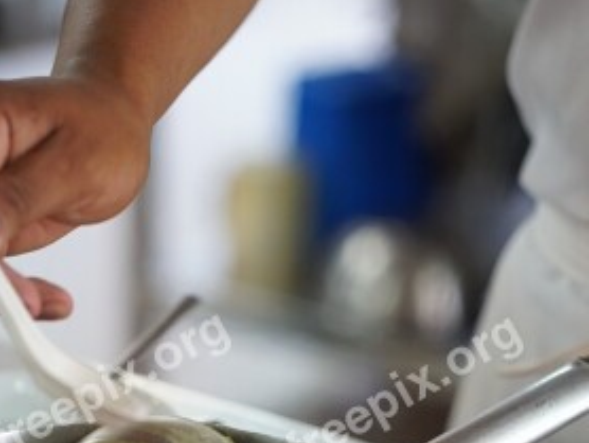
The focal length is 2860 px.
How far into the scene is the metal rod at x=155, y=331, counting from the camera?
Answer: 126.0 cm.
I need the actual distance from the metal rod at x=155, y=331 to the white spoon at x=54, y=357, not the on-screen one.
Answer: 23.4 cm.
